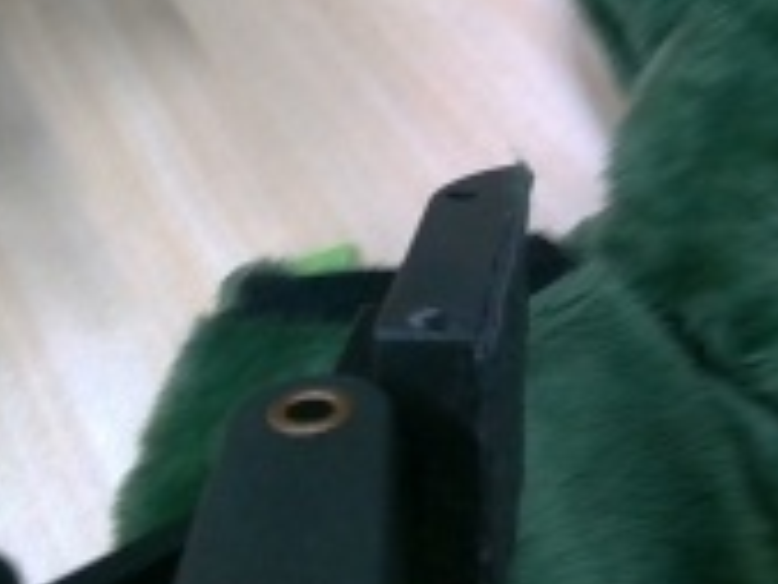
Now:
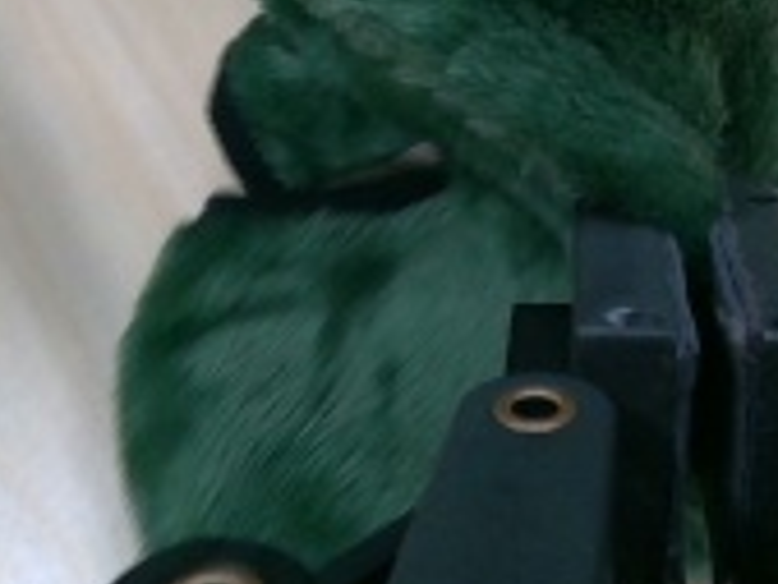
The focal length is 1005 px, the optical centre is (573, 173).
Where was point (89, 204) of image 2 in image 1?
[85, 246]
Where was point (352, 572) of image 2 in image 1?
on the gripper
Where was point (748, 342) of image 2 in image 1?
on the gripper
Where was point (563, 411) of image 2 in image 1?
on the gripper
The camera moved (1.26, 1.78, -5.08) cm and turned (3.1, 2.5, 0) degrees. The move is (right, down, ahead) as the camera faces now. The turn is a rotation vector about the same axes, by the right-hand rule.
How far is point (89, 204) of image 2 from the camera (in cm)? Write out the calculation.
Same point in image 1: (85, 246)
Lens distortion: small
Without the rotation = (85, 246) rotated by (-3.1, -2.5, 0) degrees = (27, 303)
Shift in y = 303 - 204 = 99 px
Pixels from centre = 303 - 173 = 130 px
Depth = (focal length · move down - pixels from centre · move ahead) / shift = (1005 · 1.78 - 130 · (-5.08)) / 99 = (1788.9 - (-660.4)) / 99 = 2449.3 / 99 = 24.7 cm
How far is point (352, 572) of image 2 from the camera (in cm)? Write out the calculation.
Same point in image 1: it moves with the camera, so can't triangulate
Depth by eye ≈ 6.2 cm
